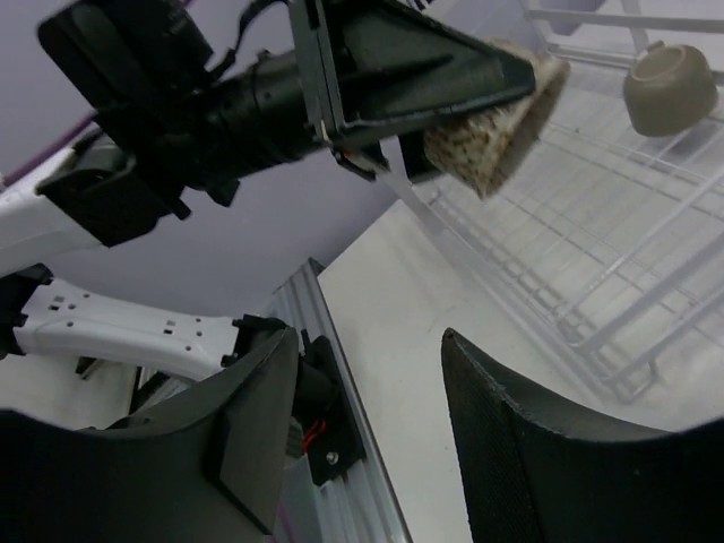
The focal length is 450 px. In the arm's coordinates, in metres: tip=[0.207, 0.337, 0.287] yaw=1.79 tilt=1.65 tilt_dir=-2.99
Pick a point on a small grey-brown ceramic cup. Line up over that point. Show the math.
Small grey-brown ceramic cup: at (670, 87)
Spot straight below the gripper: (622, 530)
Error right in the image ≈ 0.177 m
Error up in the image ≈ 0.269 m
Image right, in the arm's axes = (cos(yaw), sin(yaw)) = (cos(1.79), sin(1.79)) = (-0.217, 0.976)
Image up, in the arm's axes = (-sin(yaw), cos(yaw)) = (-0.976, -0.217)
Move = error right × image right + error up × image up = 0.177 × (-0.217, 0.976) + 0.269 × (-0.976, -0.217) = (-0.301, 0.114) m
Goal = tip + move = (0.207, 0.337) + (-0.301, 0.114) = (-0.094, 0.451) m
Length of the move = √((-0.301)² + 0.114²) = 0.322 m
Already lined up (within 0.02 m)? 0.322 ≥ 0.02, so no
